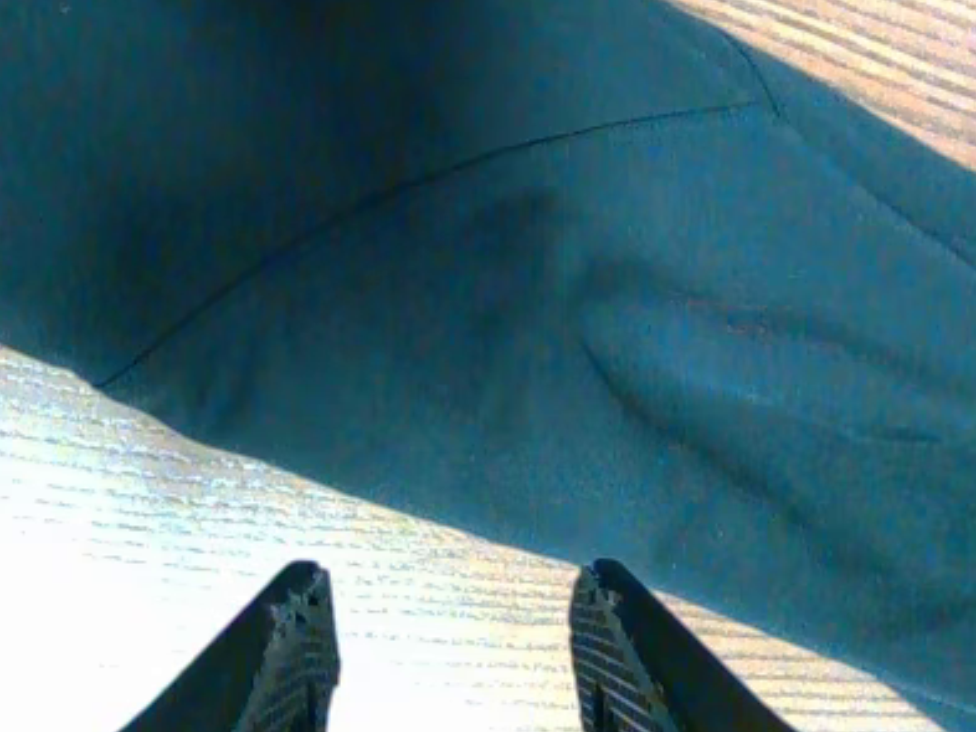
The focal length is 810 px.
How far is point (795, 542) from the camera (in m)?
0.22
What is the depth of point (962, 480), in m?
0.24
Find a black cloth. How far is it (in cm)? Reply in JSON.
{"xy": [242, 127], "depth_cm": 17.6}
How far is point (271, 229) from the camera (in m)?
0.18
